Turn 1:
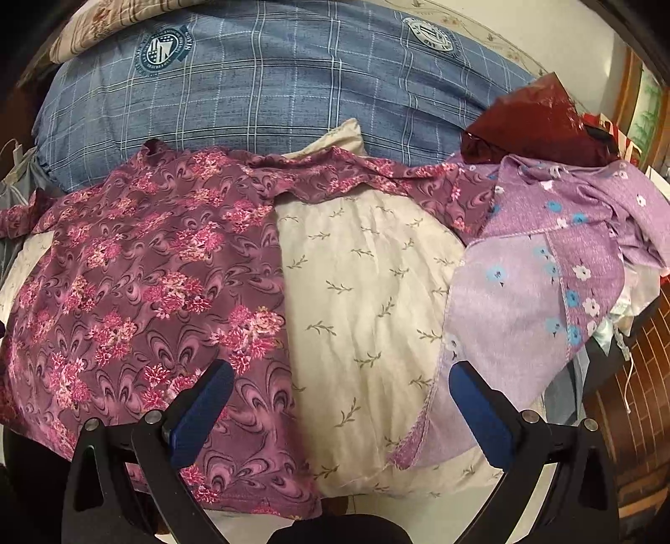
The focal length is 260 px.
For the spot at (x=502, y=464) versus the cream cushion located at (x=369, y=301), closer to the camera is the spot at (x=502, y=464).
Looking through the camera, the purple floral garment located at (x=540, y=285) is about 19.4cm away.
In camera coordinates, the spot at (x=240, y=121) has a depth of 39.8cm.
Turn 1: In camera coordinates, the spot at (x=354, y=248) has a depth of 27.5cm.
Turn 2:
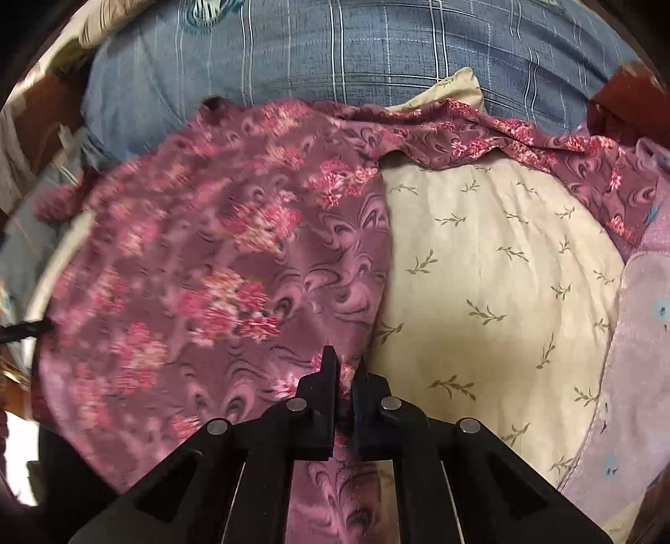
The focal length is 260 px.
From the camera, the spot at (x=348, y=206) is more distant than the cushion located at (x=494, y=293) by 3.1cm.
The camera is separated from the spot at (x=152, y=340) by 13.8cm.
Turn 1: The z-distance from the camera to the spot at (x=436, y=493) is 15.3cm.
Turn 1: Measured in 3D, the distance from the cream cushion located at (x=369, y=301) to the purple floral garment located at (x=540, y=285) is 17.3cm.
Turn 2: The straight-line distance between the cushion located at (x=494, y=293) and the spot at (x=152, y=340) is 22.5cm.
